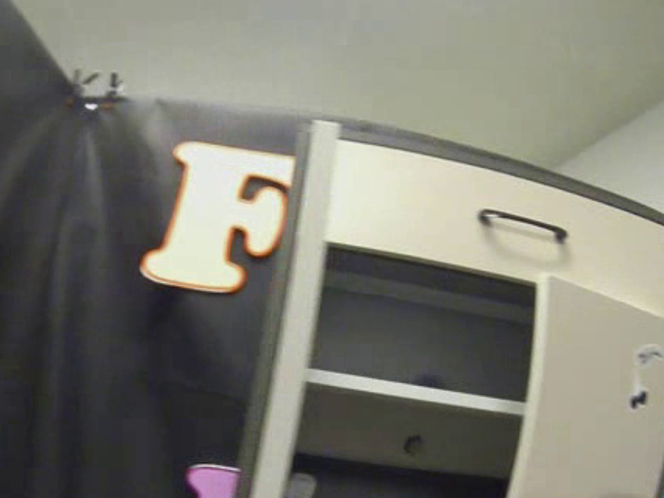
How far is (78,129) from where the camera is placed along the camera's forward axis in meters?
0.900

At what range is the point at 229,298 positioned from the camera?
83.6 centimetres

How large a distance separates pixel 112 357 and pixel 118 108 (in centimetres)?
60.2

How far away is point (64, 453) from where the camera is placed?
0.661 metres

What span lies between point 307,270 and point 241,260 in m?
0.624

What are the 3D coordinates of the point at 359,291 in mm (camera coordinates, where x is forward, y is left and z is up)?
(755, -43, -72)

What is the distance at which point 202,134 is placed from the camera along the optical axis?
0.972 m

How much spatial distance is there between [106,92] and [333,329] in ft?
2.580

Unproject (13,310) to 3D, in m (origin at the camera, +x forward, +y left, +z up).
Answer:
(0.659, 0.494, -0.089)

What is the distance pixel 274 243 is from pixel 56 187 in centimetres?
42.0

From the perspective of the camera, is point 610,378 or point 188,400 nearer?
point 610,378

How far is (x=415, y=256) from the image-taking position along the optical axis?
0.545 metres

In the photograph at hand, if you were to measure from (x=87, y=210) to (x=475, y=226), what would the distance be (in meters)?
0.675

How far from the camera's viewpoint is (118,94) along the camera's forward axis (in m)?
0.994

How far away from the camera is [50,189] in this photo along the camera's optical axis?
0.797 m

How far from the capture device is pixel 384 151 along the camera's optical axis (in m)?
0.595

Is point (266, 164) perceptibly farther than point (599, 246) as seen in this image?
Yes

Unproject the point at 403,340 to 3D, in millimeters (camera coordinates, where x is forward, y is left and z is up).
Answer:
(756, -113, -154)

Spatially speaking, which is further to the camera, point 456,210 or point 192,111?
point 192,111

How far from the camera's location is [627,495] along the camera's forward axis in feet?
1.539

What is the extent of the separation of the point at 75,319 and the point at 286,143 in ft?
1.854
